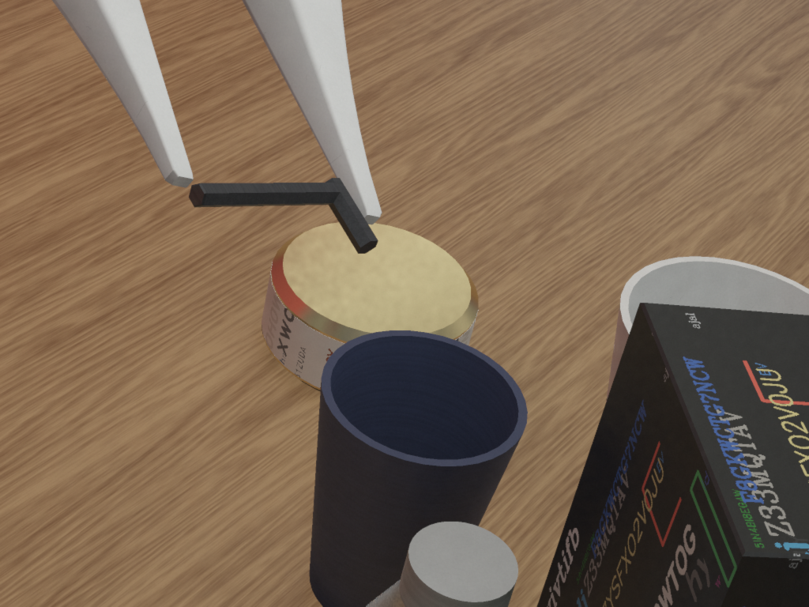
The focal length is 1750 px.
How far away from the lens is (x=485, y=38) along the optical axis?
970 millimetres

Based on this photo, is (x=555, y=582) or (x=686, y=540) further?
(x=555, y=582)

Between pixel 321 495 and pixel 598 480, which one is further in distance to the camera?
pixel 321 495

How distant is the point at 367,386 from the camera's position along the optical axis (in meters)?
0.592

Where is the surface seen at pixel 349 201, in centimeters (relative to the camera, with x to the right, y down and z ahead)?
(-1.4, -2.6, 44.2)

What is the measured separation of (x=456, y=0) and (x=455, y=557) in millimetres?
586

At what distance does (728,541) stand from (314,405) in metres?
0.292

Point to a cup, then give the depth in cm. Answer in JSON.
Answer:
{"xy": [391, 487], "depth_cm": 54.6}

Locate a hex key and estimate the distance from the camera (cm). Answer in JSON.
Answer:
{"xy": [291, 196], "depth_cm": 42.8}

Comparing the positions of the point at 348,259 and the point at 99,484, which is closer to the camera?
the point at 99,484

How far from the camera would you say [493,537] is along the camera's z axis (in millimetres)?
477

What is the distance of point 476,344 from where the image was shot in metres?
0.739

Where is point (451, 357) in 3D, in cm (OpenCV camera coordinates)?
(1.6, 1.8, 59.1)

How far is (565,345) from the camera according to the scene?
750 millimetres

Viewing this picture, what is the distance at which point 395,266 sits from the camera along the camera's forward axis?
0.711m

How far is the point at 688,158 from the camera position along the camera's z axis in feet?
2.968

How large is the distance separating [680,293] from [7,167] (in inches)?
12.19

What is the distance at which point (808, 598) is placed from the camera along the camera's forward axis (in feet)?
1.381

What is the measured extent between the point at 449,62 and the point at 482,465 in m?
0.433
